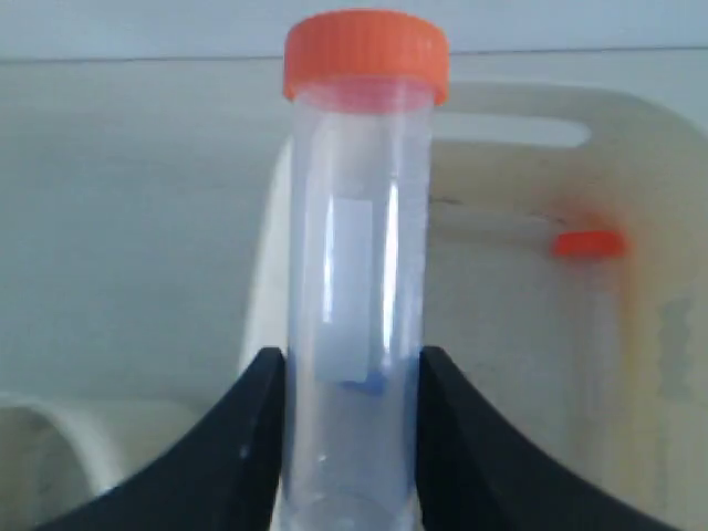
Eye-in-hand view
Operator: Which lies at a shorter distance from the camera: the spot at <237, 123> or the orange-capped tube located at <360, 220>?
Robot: the orange-capped tube located at <360, 220>
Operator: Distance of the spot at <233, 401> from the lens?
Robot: 8.7 cm
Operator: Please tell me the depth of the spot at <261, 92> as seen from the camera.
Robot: 39.4 cm
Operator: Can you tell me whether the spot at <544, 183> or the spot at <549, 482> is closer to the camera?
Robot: the spot at <549, 482>
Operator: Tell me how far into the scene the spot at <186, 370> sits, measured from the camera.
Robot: 36.7 cm
